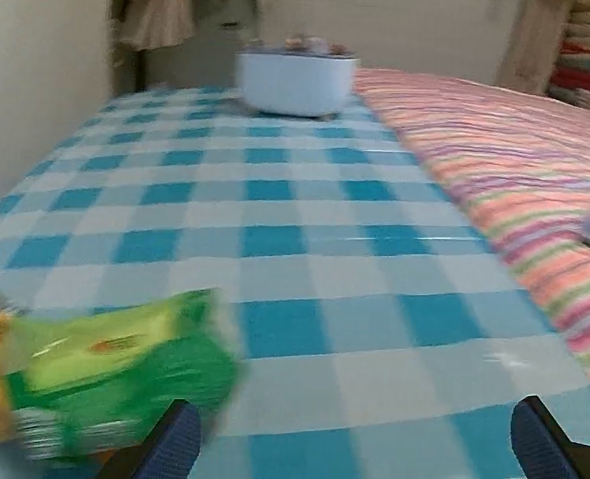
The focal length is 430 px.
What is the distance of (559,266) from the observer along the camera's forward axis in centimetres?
37.0

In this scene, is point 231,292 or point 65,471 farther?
point 231,292

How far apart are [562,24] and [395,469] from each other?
3.02 m

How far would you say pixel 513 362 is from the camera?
0.815 ft

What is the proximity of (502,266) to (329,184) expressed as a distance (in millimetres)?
216

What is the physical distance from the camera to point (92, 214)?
41.1 centimetres

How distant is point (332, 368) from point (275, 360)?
3.5 cm

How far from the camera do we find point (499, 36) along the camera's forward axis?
2.49 metres

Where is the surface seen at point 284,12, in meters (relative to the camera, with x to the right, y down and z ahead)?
(-0.104, -1.385, 2.334)

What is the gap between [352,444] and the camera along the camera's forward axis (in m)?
0.20

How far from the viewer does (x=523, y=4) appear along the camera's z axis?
233.2 cm

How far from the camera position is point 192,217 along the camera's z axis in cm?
40.5

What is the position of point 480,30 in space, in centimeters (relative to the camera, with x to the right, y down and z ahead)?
(120.0, -148.4, 246.6)

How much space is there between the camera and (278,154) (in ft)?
1.86

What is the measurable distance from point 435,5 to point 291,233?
2.69 m

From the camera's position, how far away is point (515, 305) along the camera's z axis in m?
0.30

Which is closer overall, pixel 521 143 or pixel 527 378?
pixel 527 378

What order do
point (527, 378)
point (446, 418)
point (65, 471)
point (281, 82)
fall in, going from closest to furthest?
point (65, 471)
point (446, 418)
point (527, 378)
point (281, 82)

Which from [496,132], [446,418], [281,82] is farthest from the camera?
[496,132]

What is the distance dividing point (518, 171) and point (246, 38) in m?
1.68

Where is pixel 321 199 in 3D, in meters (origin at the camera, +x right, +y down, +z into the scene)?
(0.027, -0.043, 0.448)

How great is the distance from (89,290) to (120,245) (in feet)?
0.21
